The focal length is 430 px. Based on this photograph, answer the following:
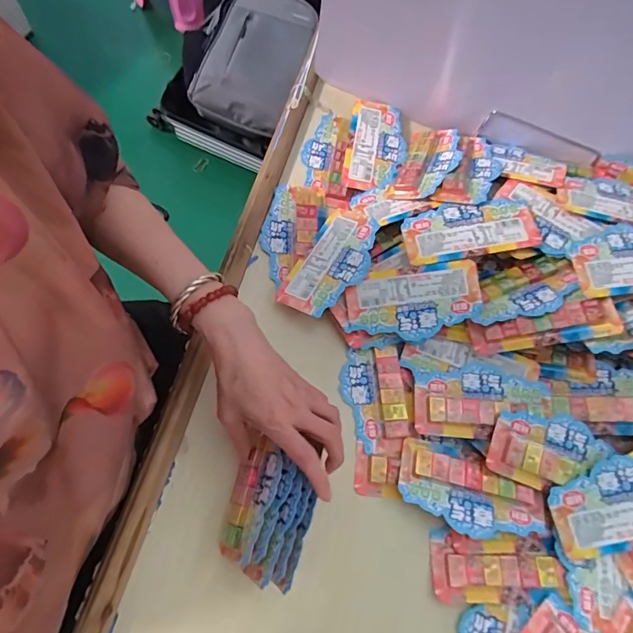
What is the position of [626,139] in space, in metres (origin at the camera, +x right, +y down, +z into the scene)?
(0.367, -0.211, 0.504)

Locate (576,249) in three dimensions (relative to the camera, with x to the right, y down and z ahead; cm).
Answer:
(28.0, -7.4, 46.4)

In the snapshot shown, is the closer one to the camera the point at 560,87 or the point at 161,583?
the point at 161,583

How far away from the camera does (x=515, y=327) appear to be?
466mm

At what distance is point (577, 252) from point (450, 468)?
0.267 m

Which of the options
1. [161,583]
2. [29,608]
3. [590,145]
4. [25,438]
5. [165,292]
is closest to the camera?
[25,438]

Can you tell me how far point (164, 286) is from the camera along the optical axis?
0.372m

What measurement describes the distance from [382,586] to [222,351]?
28.6 centimetres

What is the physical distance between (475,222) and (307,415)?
29.2 cm

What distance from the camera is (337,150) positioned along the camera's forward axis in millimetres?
565

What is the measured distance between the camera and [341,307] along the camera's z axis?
484mm

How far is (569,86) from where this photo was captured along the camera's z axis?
45.1 centimetres

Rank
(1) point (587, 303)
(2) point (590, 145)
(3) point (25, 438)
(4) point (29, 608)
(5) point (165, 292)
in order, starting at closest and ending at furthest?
(3) point (25, 438), (4) point (29, 608), (5) point (165, 292), (1) point (587, 303), (2) point (590, 145)

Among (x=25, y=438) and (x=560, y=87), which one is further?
(x=560, y=87)

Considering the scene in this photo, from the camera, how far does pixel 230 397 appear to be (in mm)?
374

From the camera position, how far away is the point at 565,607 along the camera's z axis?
418mm

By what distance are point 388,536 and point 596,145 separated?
0.521 m

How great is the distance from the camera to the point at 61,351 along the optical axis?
264mm

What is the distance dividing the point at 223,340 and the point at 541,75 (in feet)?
1.390

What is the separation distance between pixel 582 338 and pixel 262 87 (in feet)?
3.490

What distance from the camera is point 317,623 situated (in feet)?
1.397

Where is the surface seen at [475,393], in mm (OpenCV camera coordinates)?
(173, 83, 474)

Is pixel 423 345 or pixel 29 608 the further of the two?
pixel 423 345
